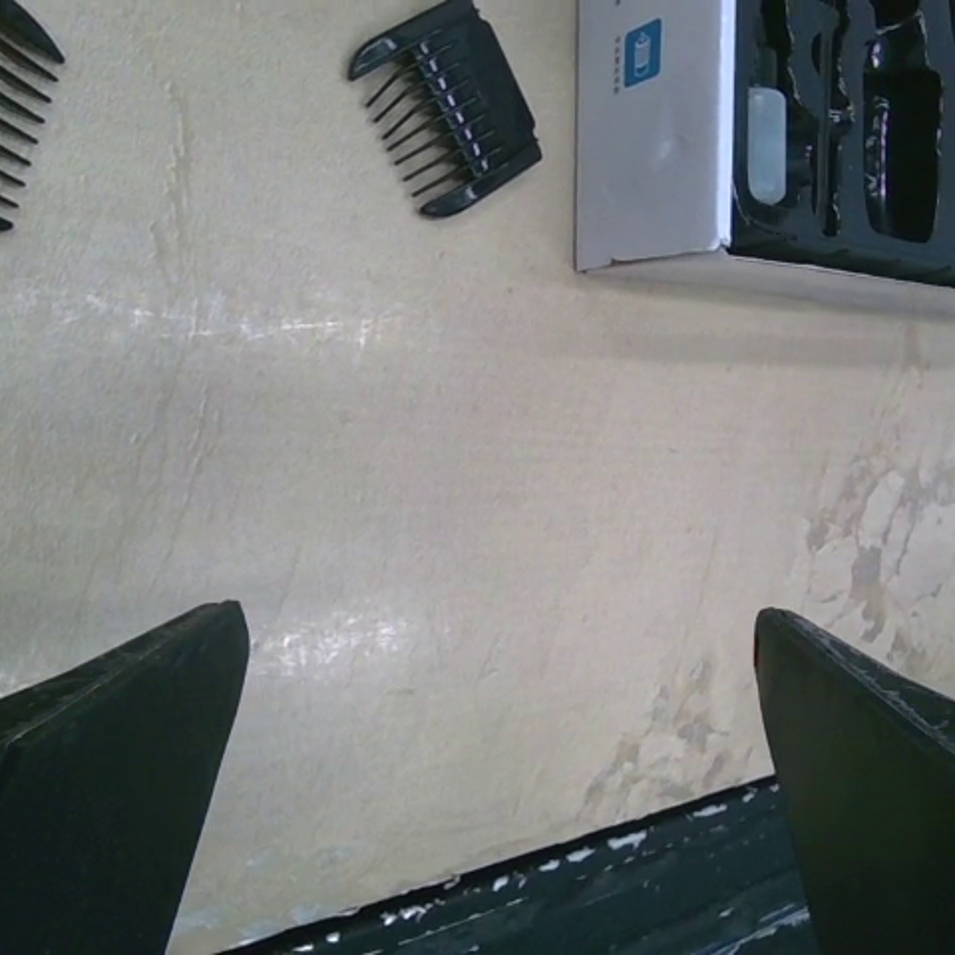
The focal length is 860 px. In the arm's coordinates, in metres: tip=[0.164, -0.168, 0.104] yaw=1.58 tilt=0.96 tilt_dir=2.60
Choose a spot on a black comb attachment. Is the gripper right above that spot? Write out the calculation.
Black comb attachment: pixel (450, 110)
Spot straight below the gripper: (284, 552)
Offset right in the image ≈ 0.042 m
Offset up in the image ≈ 0.120 m
Image right, in the arm's axes = (cos(yaw), sin(yaw)) = (cos(1.58), sin(1.58)) = (-0.009, 1.000)
Image up, in the arm's axes = (-sin(yaw), cos(yaw)) = (-1.000, -0.009)
Move = offset right × image right + offset up × image up = 0.042 × (-0.009, 1.000) + 0.120 × (-1.000, -0.009) = (-0.120, 0.041) m
New position = tip + move = (0.164, -0.168) + (-0.120, 0.041) = (0.044, -0.127) m
Length of the move = √((-0.120)² + 0.041²) = 0.127 m
Lined up (within 0.02 m)? 0.127 ≥ 0.02, so no
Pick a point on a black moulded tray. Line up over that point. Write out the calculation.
Black moulded tray: pixel (866, 58)
Spot straight below the gripper: (284, 552)
Offset right in the image ≈ 0.176 m
Offset up in the image ≈ 0.156 m
Image right, in the arm's axes = (cos(yaw), sin(yaw)) = (cos(1.58), sin(1.58)) = (-0.009, 1.000)
Image up, in the arm's axes = (-sin(yaw), cos(yaw)) = (-1.000, -0.009)
Move = offset right × image right + offset up × image up = 0.176 × (-0.009, 1.000) + 0.156 × (-1.000, -0.009) = (-0.158, 0.175) m
New position = tip + move = (0.164, -0.168) + (-0.158, 0.175) = (0.006, 0.007) m
Length of the move = √((-0.158)² + 0.175²) = 0.236 m
Lined up before moving (within 0.02 m)? 0.236 ≥ 0.02, so no
